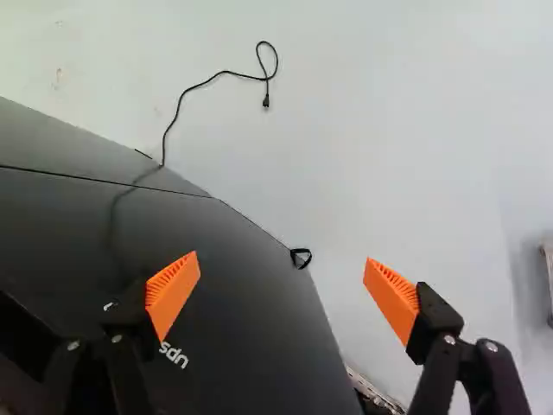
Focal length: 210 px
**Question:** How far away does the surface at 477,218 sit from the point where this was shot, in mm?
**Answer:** 892

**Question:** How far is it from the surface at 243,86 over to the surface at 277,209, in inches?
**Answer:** 22.0

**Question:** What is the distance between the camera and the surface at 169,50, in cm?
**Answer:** 89.3

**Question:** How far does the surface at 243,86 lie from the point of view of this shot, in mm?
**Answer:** 896

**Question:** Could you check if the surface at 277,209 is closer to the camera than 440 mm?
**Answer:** no

